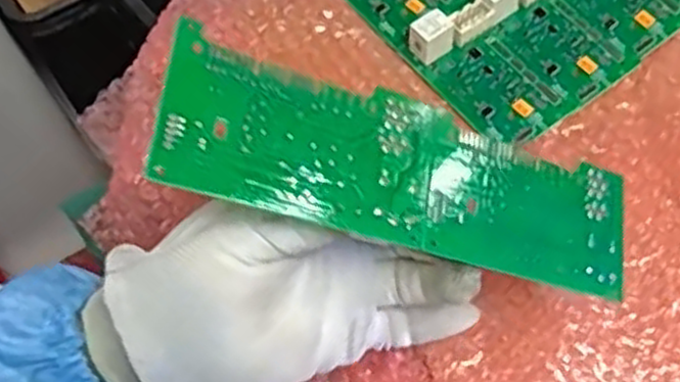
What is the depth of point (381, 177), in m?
0.29
